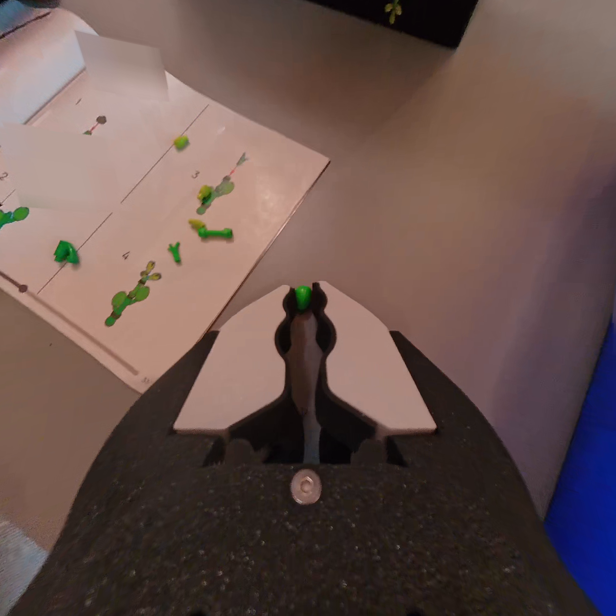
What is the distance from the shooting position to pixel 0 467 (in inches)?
5.00

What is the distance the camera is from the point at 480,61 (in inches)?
7.28

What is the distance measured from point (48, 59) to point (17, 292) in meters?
0.18

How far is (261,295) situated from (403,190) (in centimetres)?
10.9

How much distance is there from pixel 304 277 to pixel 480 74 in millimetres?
195

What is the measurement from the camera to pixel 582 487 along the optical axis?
0.350 ft

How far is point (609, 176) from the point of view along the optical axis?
6.26 inches

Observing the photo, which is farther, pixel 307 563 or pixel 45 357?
pixel 45 357

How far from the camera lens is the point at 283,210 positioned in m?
0.16

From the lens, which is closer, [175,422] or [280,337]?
[175,422]

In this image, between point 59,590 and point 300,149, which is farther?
point 300,149

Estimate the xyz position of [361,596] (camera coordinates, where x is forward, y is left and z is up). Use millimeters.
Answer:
(38, -8, -42)

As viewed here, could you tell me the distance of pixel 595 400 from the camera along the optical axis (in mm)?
121

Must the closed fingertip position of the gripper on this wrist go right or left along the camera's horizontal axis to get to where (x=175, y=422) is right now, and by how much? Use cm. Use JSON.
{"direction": "left", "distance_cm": 3.1}

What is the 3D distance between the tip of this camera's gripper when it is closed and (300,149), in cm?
9.8

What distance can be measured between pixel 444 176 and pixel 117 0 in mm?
299

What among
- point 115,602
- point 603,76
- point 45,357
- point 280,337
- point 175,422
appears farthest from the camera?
point 603,76

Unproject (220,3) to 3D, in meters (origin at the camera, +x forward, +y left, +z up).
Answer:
(0.207, 0.070, 0.244)

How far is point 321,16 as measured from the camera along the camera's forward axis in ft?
0.66

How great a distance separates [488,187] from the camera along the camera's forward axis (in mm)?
160

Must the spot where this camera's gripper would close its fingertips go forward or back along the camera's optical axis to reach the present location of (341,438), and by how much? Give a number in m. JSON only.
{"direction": "back", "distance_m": 0.070}

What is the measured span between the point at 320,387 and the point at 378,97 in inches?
8.06

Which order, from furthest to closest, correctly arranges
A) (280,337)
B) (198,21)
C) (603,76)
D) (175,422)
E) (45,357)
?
(198,21), (603,76), (45,357), (280,337), (175,422)

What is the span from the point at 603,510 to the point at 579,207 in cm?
15.6

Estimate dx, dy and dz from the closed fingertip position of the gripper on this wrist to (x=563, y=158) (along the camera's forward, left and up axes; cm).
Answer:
(2.0, -16.3, 8.4)

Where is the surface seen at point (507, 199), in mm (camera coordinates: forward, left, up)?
(158, -121, 66)

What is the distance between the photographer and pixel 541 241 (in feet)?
0.49
